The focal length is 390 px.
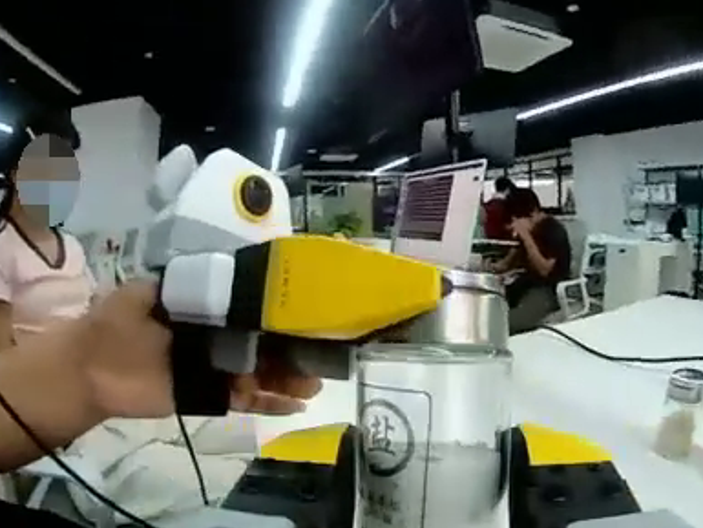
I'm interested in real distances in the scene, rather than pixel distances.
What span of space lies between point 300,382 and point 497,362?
110 mm

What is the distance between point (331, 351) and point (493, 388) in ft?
0.274

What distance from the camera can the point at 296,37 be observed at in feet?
9.988

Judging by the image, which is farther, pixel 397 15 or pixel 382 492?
pixel 397 15

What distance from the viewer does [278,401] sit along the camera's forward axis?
0.203m

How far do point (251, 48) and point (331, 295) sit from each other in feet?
12.699

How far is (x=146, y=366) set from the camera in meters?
0.174

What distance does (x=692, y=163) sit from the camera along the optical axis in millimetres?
3510

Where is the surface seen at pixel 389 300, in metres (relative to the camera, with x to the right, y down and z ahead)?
(0.009, 0.008, 0.086)

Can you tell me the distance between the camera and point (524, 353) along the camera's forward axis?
2.008 ft

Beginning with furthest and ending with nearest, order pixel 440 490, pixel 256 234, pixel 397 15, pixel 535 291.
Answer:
pixel 535 291 > pixel 397 15 > pixel 256 234 > pixel 440 490

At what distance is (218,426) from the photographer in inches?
16.58

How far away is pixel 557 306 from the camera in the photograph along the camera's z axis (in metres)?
1.816

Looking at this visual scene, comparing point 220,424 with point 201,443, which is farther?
point 220,424

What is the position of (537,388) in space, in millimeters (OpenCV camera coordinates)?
(255, 180, 476)

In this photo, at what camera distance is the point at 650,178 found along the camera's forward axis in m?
4.212

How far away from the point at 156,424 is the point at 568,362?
61.8 cm

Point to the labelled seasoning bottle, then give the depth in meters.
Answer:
[435, 457], 0.083 meters
